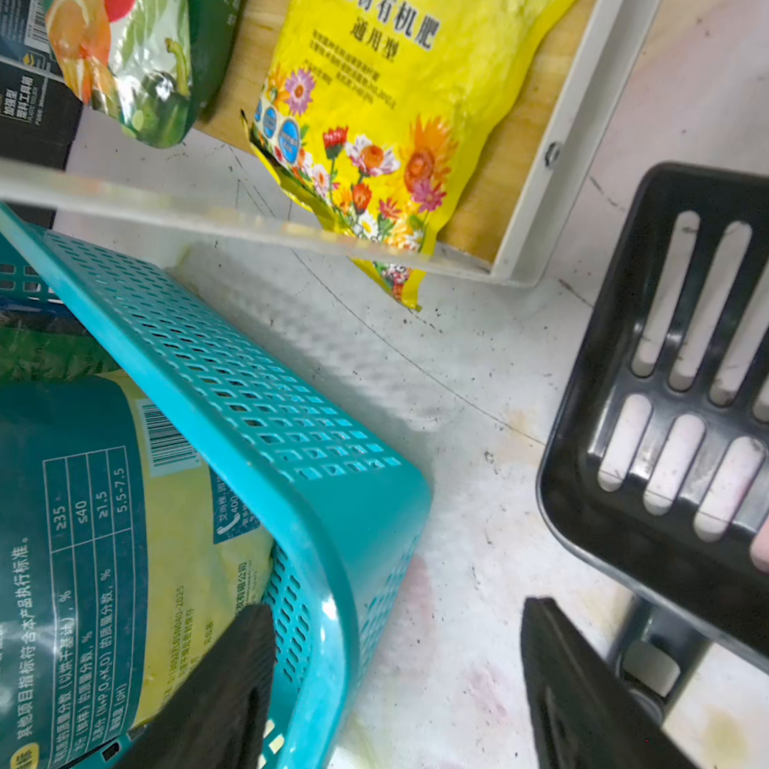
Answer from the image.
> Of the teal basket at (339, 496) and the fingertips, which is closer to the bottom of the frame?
the fingertips
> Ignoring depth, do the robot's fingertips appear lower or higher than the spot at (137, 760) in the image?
higher
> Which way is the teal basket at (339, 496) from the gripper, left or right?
left
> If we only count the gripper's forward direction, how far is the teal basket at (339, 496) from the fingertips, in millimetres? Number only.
54
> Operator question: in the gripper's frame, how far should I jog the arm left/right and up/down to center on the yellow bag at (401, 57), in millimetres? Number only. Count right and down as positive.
(1, -107)
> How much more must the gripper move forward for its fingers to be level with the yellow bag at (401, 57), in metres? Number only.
0.101
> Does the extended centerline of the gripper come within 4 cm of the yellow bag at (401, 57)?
no
